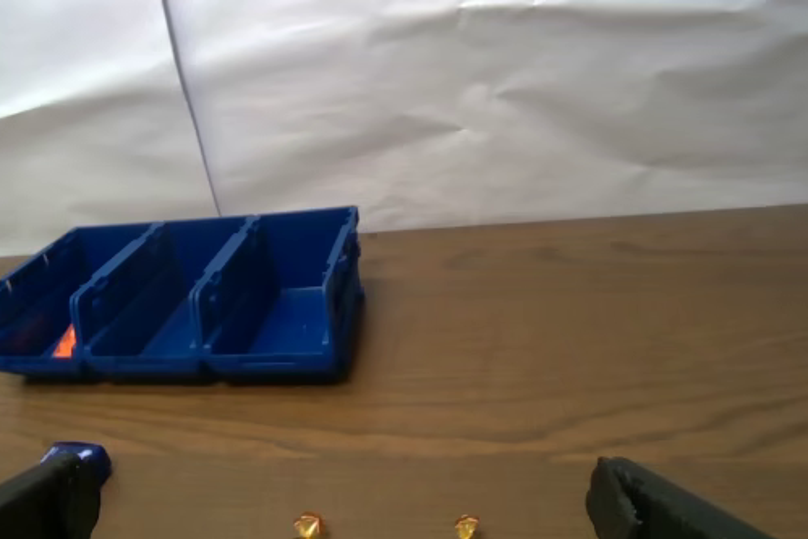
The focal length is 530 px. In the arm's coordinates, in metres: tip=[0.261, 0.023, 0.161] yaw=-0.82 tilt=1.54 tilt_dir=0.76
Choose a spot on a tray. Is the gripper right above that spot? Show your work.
Tray: at (295, 331)
Where the gripper would land: below the image
Gap right in the image ≈ -0.078 m
Gap up in the image ≈ 0.309 m
Image right, in the arm's axes = (cos(yaw), sin(yaw)) = (cos(-0.82), sin(-0.82)) = (0.682, -0.731)
Image up, in the arm's axes = (-sin(yaw), cos(yaw)) = (0.731, 0.682)
Move = gap right × image right + gap up × image up = -0.078 × (0.682, -0.731) + 0.309 × (0.731, 0.682) = (0.173, 0.268) m
New position = tip + move = (0.261, 0.023) + (0.173, 0.268) = (0.434, 0.291) m
Length of the move = √(0.173² + 0.268²) = 0.319 m
Lined up (within 0.02 m)? 0.319 ≥ 0.02, so no
